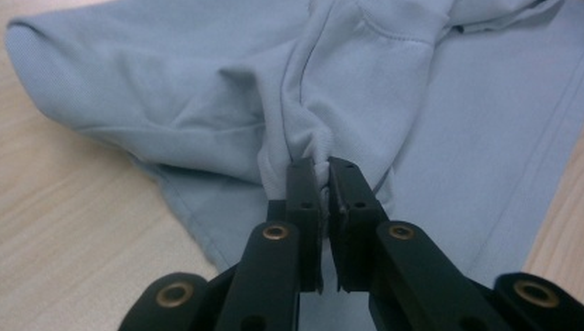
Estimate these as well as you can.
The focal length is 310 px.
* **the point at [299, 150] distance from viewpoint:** 11.7 centimeters.
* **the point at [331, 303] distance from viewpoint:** 9.7 centimeters.
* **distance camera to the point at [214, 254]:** 9.9 centimeters.
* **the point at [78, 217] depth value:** 11.9 centimeters.
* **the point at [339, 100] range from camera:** 14.5 centimeters.
